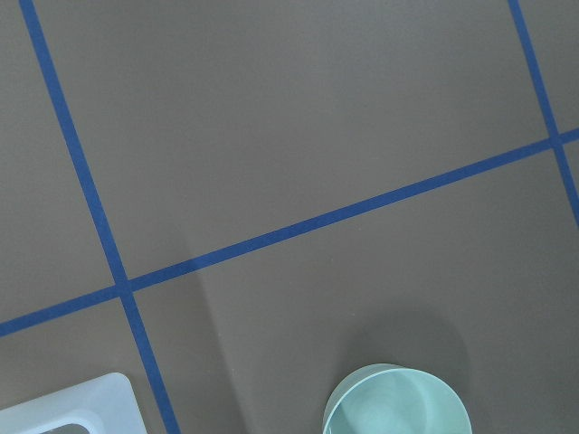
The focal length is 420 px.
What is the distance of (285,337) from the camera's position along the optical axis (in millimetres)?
349

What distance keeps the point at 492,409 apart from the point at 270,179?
0.28 meters

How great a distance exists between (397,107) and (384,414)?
263mm

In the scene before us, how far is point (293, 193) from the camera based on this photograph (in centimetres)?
35.1

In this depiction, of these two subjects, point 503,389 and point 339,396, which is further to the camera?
point 503,389

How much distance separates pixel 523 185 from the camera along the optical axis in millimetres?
377

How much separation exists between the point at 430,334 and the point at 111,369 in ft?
0.87

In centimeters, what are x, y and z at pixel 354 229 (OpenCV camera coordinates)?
(5.4, 0.8, 35.7)

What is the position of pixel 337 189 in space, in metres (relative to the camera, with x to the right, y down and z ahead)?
(0.040, -0.025, 0.355)

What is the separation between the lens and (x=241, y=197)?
34.5 cm

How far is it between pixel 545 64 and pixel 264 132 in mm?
265

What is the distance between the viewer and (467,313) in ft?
1.21

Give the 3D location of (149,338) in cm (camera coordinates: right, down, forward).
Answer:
(-11.2, 9.5, 33.6)

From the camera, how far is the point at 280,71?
1.146 feet

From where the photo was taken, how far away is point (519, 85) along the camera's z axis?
37.7 centimetres

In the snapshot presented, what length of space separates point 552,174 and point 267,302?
0.28m

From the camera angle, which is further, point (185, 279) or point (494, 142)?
point (494, 142)

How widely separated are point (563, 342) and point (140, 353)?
0.37 m

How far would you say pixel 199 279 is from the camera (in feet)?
1.12

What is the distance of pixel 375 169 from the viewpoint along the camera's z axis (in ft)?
1.18

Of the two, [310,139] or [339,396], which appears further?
[310,139]
